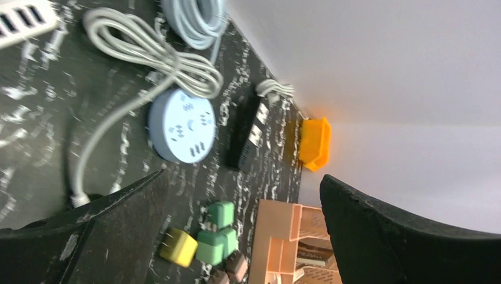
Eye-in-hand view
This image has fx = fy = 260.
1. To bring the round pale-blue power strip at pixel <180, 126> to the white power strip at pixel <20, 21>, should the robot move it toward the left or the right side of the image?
left
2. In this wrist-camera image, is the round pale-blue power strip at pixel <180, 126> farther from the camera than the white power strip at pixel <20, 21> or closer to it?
farther
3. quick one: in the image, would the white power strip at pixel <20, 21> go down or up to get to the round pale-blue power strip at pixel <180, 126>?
down
